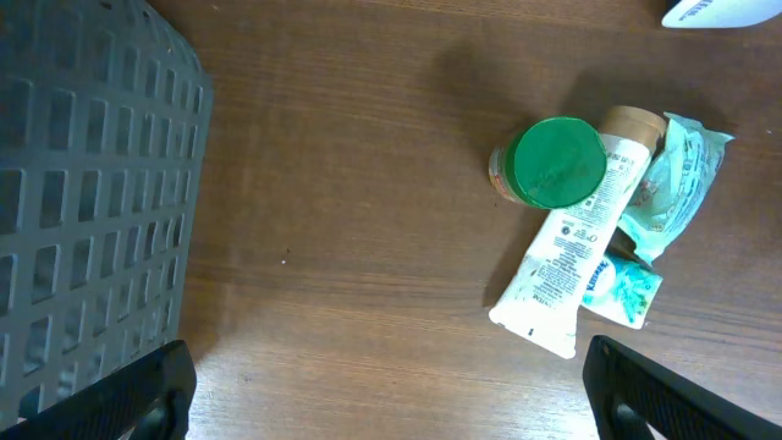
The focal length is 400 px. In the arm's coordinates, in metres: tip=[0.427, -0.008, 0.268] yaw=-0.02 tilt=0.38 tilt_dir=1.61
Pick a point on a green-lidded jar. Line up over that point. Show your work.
Green-lidded jar: at (546, 169)
Going straight down, the gripper lands at: (399, 235)
Offset right in the image ≈ 0.104 m
Offset up in the image ≈ 0.057 m
Image right, in the arm's axes = (cos(yaw), sin(yaw)) = (cos(-0.02), sin(-0.02)) = (1.000, -0.020)
Image up, in the arm's axes = (-sin(yaw), cos(yaw)) = (0.020, 1.000)
Move = offset right × image right + offset up × image up = 0.104 × (1.000, -0.020) + 0.057 × (0.020, 1.000) = (0.105, 0.055) m
Goal = tip + move = (0.427, -0.008) + (0.105, 0.055) = (0.532, 0.047) m
Length of the move = √(0.105² + 0.055²) = 0.119 m
Lined up before the move (within 0.02 m)? 0.119 ≥ 0.02, so no
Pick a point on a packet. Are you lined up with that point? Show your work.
Packet: at (668, 196)
Going straight down, the gripper lands at: (399, 235)
Offset right in the image ≈ 0.218 m
Offset up in the image ≈ 0.038 m
Image right, in the arm's axes = (cos(yaw), sin(yaw)) = (cos(-0.02), sin(-0.02)) = (1.000, -0.020)
Image up, in the arm's axes = (-sin(yaw), cos(yaw)) = (0.020, 1.000)
Move = offset right × image right + offset up × image up = 0.218 × (1.000, -0.020) + 0.038 × (0.020, 1.000) = (0.219, 0.034) m
Goal = tip + move = (0.427, -0.008) + (0.219, 0.034) = (0.646, 0.026) m
Length of the move = √(0.219² + 0.034²) = 0.222 m
Lined up (within 0.02 m)? 0.222 ≥ 0.02, so no
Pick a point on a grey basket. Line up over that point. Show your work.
Grey basket: at (106, 84)
Going straight down, the gripper lands at: (399, 235)
Offset right in the image ≈ -0.150 m
Offset up in the image ≈ 0.094 m
Image right, in the arm's axes = (cos(yaw), sin(yaw)) = (cos(-0.02), sin(-0.02)) = (1.000, -0.020)
Image up, in the arm's axes = (-sin(yaw), cos(yaw)) = (0.020, 1.000)
Move = offset right × image right + offset up × image up = -0.150 × (1.000, -0.020) + 0.094 × (0.020, 1.000) = (-0.148, 0.097) m
Goal = tip + move = (0.427, -0.008) + (-0.148, 0.097) = (0.279, 0.089) m
Length of the move = √((-0.148)² + 0.097²) = 0.177 m
Lined up before the move (within 0.02 m)? 0.177 ≥ 0.02, so no
